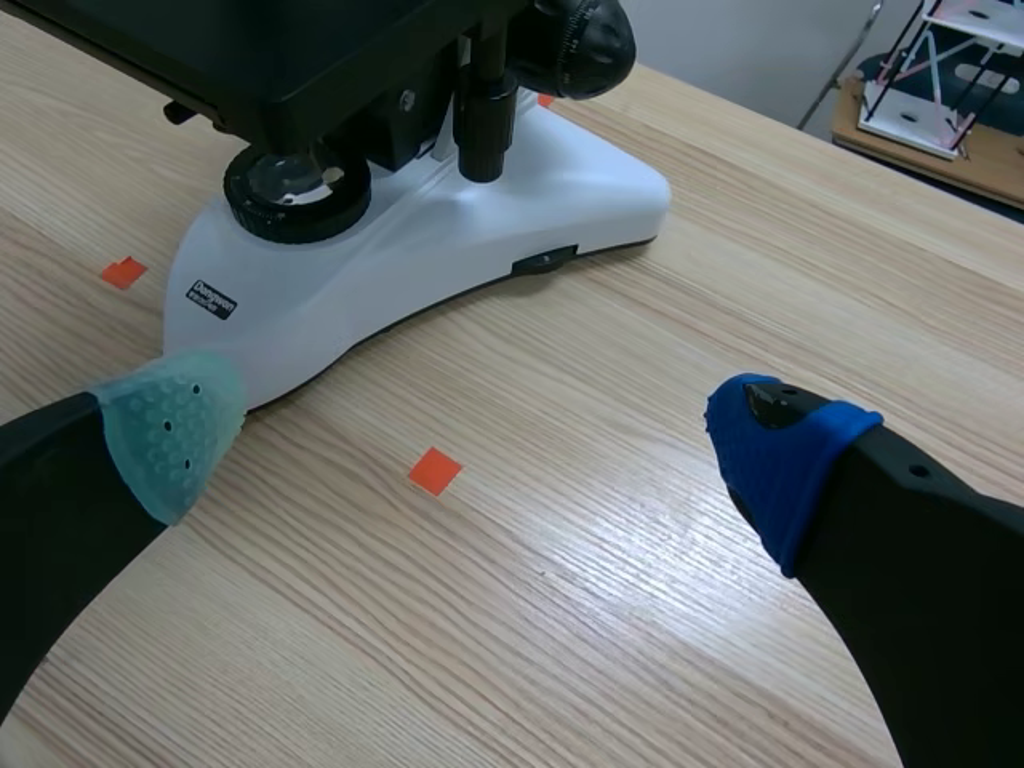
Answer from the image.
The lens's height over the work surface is 287 mm.
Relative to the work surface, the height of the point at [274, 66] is 186 mm.
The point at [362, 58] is 183 mm above the work surface.
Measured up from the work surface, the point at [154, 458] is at 195 mm.
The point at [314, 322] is 51 mm above the work surface.
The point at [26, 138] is 0 mm above the work surface.
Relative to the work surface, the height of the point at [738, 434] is 197 mm.
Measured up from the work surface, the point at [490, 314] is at 0 mm.
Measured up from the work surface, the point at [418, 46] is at 176 mm.
